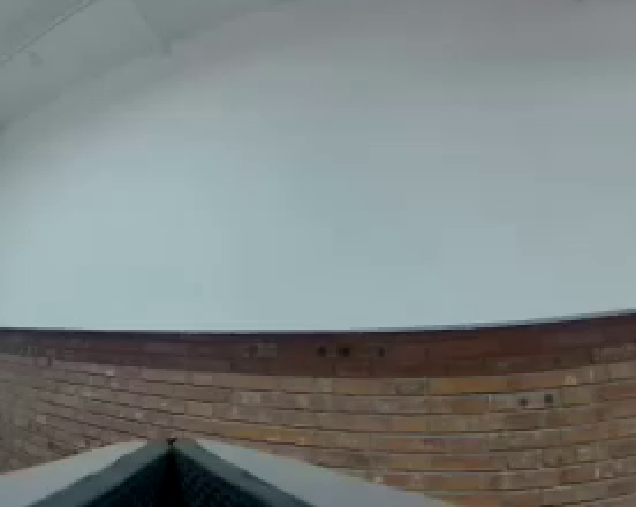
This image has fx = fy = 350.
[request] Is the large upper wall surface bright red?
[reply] No, the large upper wall surface is pale grey-white.
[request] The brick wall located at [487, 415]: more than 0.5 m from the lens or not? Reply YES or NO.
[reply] YES
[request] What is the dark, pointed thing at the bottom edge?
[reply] It appears to be part of the gripper, with dark pieces meeting at a point.
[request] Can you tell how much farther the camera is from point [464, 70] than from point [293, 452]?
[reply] About 0.25 m
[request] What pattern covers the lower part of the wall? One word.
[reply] Brick
